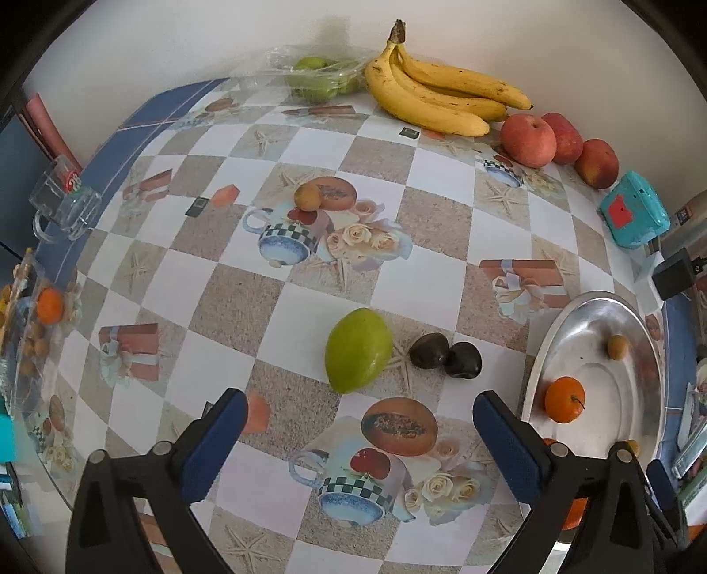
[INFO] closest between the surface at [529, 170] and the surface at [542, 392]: surface at [542, 392]
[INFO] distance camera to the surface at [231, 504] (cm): 14.6
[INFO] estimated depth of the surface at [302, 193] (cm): 20.3
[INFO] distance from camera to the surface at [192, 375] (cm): 17.5
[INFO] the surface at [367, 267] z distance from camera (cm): 20.5
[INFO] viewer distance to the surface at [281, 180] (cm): 23.2
